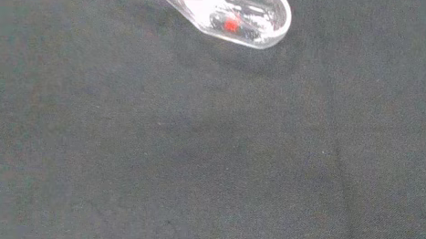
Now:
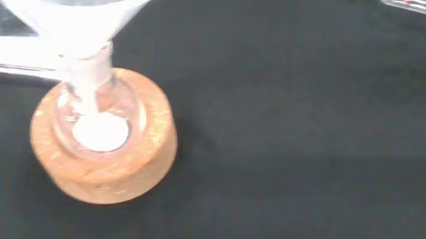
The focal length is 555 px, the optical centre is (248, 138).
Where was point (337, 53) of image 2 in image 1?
[131, 102]
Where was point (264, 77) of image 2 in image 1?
[26, 141]
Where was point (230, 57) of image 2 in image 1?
out of view
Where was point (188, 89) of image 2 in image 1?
out of view
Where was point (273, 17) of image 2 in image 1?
[49, 50]
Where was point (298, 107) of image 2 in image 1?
[69, 184]
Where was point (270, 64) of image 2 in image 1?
[37, 120]
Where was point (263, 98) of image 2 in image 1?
[20, 173]
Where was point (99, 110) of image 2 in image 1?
out of view
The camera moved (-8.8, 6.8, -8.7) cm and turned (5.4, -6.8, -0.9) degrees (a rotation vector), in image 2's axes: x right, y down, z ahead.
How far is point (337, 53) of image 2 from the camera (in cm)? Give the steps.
In image 1: (131, 102)
Lens distortion: small
Without the rotation = (131, 102) rotated by (-5.4, 6.8, 0.9) degrees = (199, 153)
Shift in x = 199 - 337 = -138 px
Pixels from centre = 199 - 248 = -49 px
Depth = (focal length * move right - pixels from centre * move ahead) / shift = (555 * (-8.8) - (-49) * (-8.7)) / (-138) = (-4884 - 426.3) / (-138) = -5310.3 / (-138) = 38.5 cm
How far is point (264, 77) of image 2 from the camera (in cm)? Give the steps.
In image 1: (26, 141)
Lens distortion: small
Without the rotation = (26, 141) rotated by (-5.4, 6.8, 0.9) degrees = (98, 190)
Shift in x = 98 - 264 = -166 px
Pixels from centre = 98 - 248 = -150 px
Depth = (focal length * move right - pixels from centre * move ahead) / shift = (555 * (-8.8) - (-150) * (-8.7)) / (-166) = (-4884 - 1305) / (-166) = -6189 / (-166) = 37.3 cm
